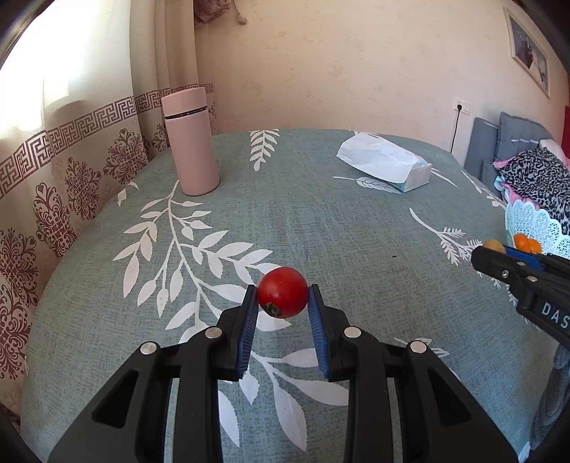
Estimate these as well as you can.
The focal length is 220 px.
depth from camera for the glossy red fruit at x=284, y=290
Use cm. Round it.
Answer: 11 cm
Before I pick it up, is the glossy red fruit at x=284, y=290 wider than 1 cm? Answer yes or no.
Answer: Yes
